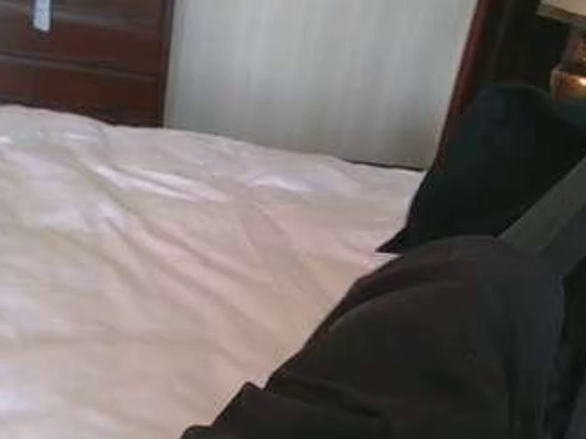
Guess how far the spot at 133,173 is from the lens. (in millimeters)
Depth: 1353 mm.

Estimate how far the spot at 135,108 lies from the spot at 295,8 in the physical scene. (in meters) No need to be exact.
Straight line: 1.01 m.

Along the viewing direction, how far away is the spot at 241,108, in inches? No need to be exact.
Estimated at 145 in.

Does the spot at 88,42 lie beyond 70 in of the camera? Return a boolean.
true

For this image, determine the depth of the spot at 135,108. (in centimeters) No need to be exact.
Close to 306 cm.

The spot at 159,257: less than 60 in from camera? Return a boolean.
true

